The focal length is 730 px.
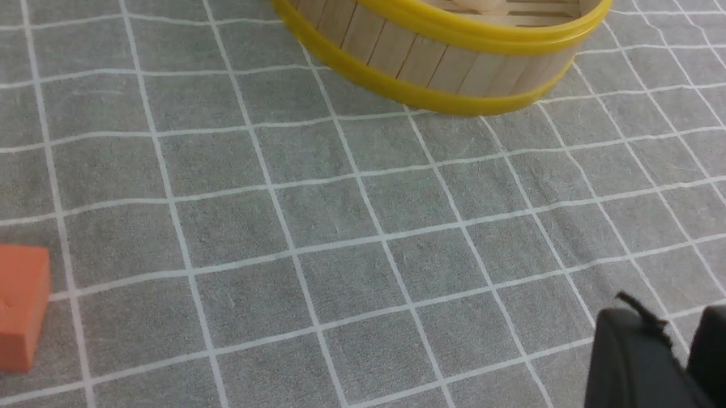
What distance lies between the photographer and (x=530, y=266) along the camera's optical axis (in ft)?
1.315

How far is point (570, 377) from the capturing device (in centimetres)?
36.6

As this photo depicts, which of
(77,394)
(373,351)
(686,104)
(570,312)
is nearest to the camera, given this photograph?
(77,394)

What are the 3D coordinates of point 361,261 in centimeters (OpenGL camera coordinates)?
(-0.1, -2.9, -36.7)

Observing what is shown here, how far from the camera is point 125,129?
0.366 m

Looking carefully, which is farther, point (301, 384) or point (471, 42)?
point (471, 42)

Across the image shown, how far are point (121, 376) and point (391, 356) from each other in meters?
0.118

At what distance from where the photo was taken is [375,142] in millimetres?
416

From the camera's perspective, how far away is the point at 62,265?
0.319 metres

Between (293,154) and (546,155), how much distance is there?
0.169m

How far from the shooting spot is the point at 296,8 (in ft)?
1.403

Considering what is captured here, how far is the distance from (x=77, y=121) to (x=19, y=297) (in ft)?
0.382

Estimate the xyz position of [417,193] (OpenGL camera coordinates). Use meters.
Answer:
(0.030, 0.006, -0.406)

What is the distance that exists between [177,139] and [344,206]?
0.092m

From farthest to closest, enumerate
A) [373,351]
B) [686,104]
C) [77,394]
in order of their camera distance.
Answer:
[686,104]
[373,351]
[77,394]

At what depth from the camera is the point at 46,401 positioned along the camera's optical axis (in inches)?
11.25

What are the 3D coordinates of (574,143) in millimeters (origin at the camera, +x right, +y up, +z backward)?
(140, 40, -480)

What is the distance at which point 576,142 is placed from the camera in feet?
1.578

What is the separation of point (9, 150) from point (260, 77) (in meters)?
0.135

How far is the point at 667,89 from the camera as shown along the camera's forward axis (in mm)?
540

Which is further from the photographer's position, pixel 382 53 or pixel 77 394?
pixel 382 53

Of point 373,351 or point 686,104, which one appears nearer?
point 373,351

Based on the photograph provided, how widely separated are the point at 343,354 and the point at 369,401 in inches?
0.94
